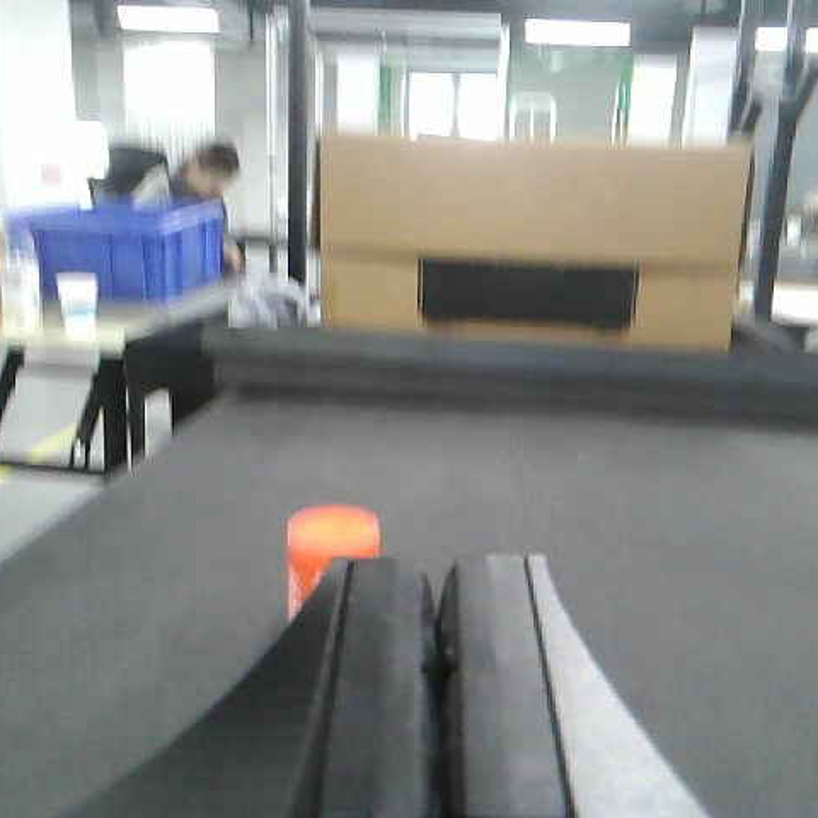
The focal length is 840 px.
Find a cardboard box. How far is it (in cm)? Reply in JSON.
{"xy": [636, 222], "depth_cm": 91.9}
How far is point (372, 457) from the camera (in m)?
0.773
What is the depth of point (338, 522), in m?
0.431
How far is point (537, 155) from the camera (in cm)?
91.1
